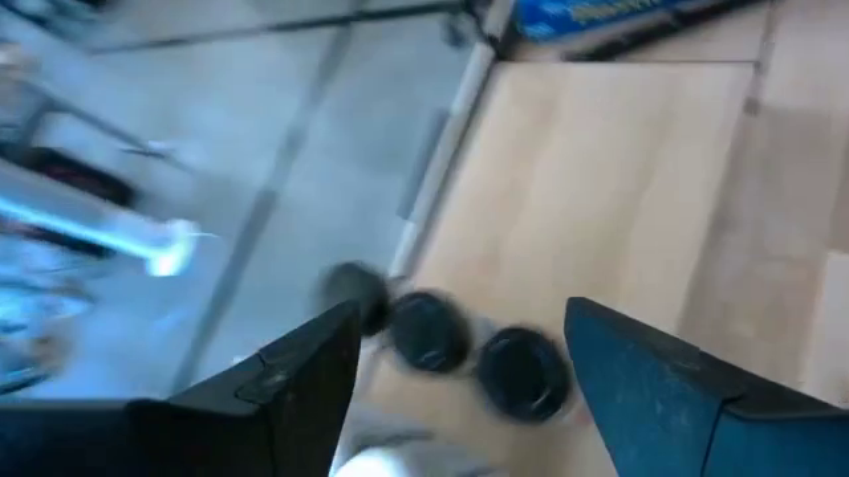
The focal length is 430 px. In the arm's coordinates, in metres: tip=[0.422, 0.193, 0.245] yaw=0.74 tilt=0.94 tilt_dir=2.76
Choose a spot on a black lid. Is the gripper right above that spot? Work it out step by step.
Black lid: pixel (523, 369)
Going straight down, the gripper lands at: (563, 371)
Offset right in the picture: about -0.017 m
Offset up in the picture: about 0.002 m
Picture right, in the arm's axes = (cos(yaw), sin(yaw)) = (cos(0.74), sin(0.74)) = (0.738, 0.674)
Picture up, in the arm's axes = (-sin(yaw), cos(yaw)) = (-0.674, 0.738)
Move = offset right * picture right + offset up * picture up = -0.017 * (0.738, 0.674) + 0.002 * (-0.674, 0.738) = (-0.014, -0.010) m
New position = tip + move = (0.422, 0.193) + (-0.014, -0.010) = (0.408, 0.183) m
Distance to move = sqrt((-0.014)^2 + (-0.010)^2) = 0.017 m
Lined up (within 0.02 m)? 0.017 < 0.02, so yes
